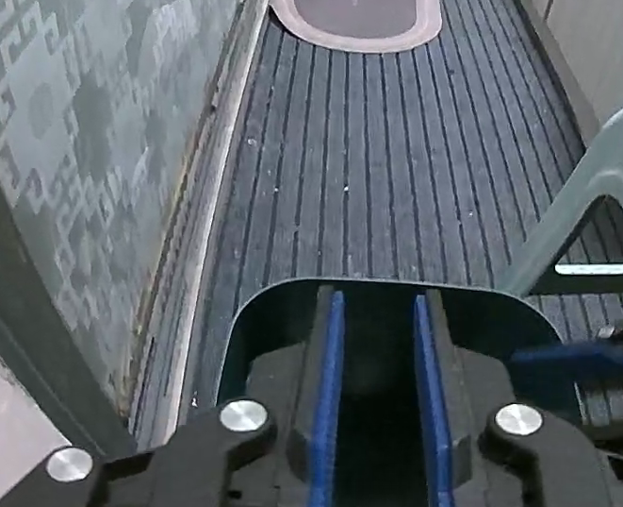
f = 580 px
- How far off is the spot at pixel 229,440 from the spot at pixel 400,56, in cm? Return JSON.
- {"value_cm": 110.1}
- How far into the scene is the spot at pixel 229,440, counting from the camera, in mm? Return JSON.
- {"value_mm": 80}
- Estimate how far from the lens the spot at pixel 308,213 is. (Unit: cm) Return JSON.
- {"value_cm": 81.0}
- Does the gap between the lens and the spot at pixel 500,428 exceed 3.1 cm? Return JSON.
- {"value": true}
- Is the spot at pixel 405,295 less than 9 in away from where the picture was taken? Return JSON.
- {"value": false}
